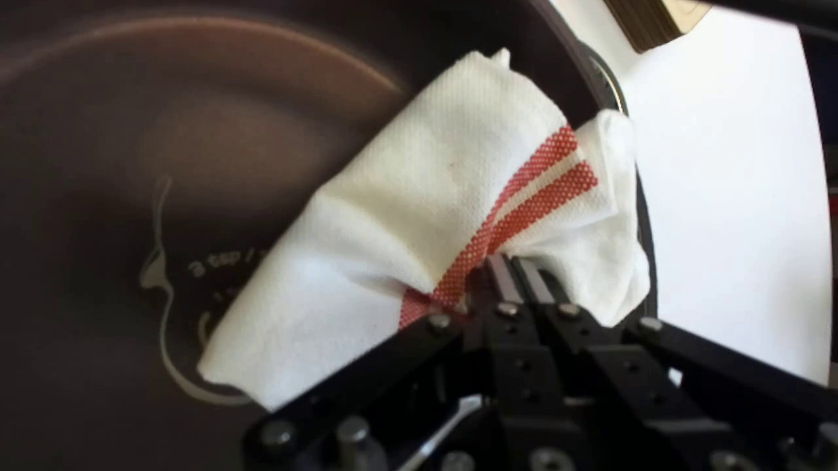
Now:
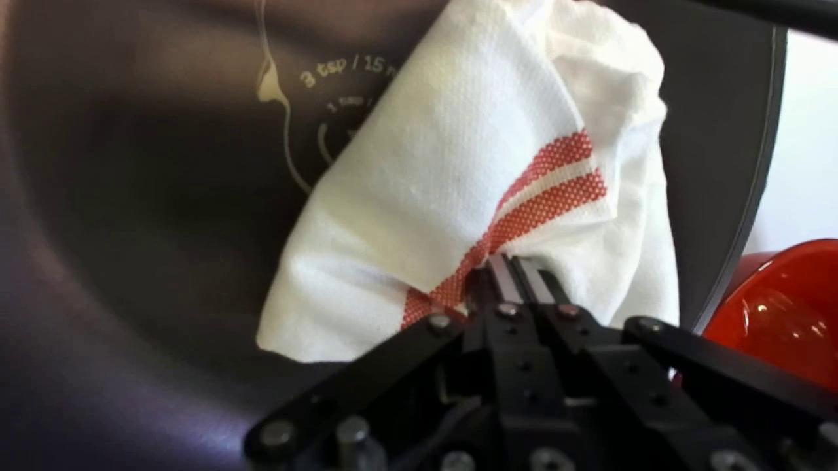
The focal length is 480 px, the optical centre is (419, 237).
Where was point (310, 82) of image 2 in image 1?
[199, 272]
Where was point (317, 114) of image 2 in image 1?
[203, 302]
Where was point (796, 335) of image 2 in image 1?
out of view
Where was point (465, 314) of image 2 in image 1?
moved
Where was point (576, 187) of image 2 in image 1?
moved
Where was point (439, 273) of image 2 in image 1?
moved
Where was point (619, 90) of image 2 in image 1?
hidden
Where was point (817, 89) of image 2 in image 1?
[722, 298]
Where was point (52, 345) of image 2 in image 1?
out of view
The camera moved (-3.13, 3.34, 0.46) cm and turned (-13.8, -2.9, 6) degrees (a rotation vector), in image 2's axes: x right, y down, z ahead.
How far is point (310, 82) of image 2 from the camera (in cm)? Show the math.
Same point in image 1: (199, 272)
Lens distortion: small
With the camera's turn undone = (199, 272) rotated by (13.8, 2.9, -6) degrees = (225, 178)
Disparity in y = 178 - 82 = 96 px
Pixels from centre = 178 - 237 = -59 px
Depth = (focal length · move down - pixels from centre · move ahead) / disparity = (480 · 3.34 - (-59) · 0.46) / 96 = (1603.2 - (-27.14)) / 96 = 1630.34 / 96 = 17.0 cm
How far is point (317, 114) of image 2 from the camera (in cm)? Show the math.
Same point in image 1: (203, 302)
Lens distortion: small
With the camera's turn undone = (203, 302) rotated by (13.8, 2.9, -6) degrees = (235, 206)
Disparity in y = 206 - 114 = 92 px
Pixels from centre = 206 - 237 = -31 px
Depth = (focal length · move down - pixels from centre · move ahead) / disparity = (480 · 3.34 - (-31) · 0.46) / 92 = (1603.2 - (-14.26)) / 92 = 1617.46 / 92 = 17.6 cm
